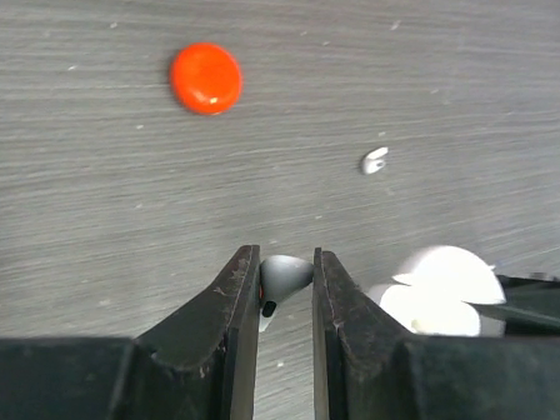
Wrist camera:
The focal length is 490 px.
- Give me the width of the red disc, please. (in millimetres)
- 49 millimetres.
